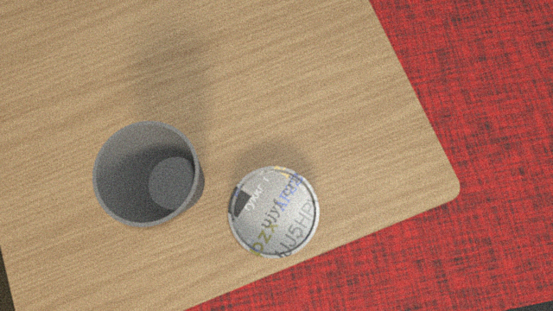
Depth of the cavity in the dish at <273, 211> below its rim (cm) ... 1.3
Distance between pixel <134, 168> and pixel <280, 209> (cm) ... 13.7
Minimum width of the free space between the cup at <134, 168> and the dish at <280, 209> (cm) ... 2.7
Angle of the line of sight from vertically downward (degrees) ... 11
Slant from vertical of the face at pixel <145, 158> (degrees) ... 9
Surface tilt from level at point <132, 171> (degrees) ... 81
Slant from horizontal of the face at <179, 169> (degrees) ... 0
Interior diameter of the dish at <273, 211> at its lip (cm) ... 7.7
